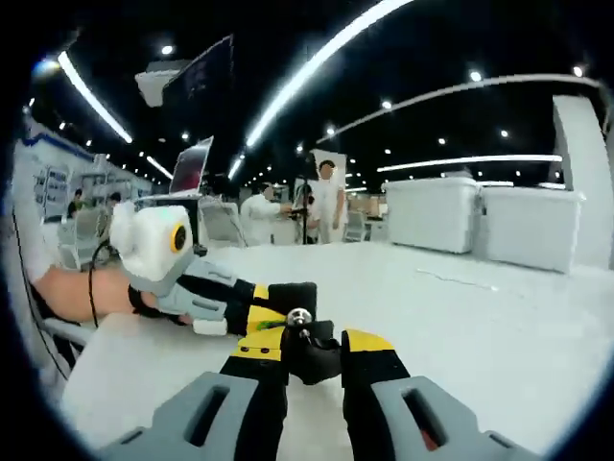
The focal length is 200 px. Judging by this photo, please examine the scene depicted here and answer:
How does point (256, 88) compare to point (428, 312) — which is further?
point (256, 88)

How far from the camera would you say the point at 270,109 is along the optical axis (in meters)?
2.938

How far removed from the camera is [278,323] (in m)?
0.170

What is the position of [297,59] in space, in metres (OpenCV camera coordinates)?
(-0.263, -2.263, 1.936)

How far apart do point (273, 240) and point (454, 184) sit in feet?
5.905

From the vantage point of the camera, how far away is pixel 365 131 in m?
4.035

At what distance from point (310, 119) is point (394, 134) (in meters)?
1.895

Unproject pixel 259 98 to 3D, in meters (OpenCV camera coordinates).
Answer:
(-0.999, -2.279, 2.827)

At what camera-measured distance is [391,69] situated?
1.998 metres

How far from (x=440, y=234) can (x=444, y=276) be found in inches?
13.27

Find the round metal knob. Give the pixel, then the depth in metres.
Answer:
[299,315], 0.167 metres

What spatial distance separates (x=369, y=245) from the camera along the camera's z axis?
849 millimetres

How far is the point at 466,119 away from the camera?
2536mm

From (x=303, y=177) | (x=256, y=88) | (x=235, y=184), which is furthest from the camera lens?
(x=235, y=184)

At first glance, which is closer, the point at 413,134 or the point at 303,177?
the point at 303,177

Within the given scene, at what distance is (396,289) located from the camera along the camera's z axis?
324mm

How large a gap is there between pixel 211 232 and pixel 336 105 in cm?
311.0

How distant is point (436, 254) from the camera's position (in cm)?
64.4
